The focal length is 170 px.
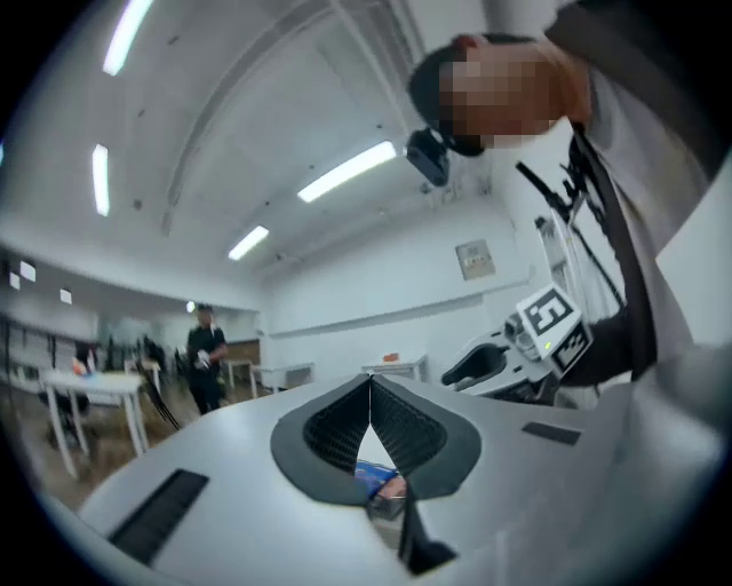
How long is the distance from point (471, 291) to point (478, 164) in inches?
68.72

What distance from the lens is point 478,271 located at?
2170 mm

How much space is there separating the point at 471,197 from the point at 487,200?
261 mm

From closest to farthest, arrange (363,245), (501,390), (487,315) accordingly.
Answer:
(501,390)
(487,315)
(363,245)

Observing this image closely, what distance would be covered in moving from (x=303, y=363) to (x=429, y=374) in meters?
2.488

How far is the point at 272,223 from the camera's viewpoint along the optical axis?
2931 mm

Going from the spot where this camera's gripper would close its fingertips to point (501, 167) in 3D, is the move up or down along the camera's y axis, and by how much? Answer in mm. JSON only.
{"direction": "up", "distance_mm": 1614}

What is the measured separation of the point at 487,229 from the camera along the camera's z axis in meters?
2.178

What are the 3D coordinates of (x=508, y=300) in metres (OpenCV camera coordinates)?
(1.839, 0.134, 1.928)

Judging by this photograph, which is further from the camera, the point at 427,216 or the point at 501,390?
the point at 427,216

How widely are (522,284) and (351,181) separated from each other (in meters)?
2.803

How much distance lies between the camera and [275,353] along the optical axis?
155.79 inches

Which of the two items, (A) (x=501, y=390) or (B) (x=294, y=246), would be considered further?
(B) (x=294, y=246)

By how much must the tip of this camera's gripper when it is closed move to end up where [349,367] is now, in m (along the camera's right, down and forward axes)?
(-0.355, 1.331, 2.813)

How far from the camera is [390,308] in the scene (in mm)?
2710

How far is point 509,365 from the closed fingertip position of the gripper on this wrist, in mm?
173

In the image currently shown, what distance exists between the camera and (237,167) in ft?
5.888

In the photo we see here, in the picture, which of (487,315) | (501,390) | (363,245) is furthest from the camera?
(363,245)

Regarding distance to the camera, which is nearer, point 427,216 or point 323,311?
point 427,216

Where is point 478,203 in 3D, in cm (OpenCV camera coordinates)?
(172.0, -136.9, 228.9)

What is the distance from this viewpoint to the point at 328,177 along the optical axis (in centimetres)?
171.1

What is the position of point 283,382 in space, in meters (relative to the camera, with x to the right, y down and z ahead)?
(-2.067, 2.235, 3.643)

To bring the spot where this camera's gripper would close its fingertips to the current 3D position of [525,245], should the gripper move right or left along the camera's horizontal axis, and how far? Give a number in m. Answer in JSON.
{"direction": "right", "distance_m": 1.979}

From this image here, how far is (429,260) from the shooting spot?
253.1 cm

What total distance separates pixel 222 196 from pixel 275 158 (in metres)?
1.203

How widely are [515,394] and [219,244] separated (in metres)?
4.813

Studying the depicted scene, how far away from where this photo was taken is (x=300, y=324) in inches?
141.11
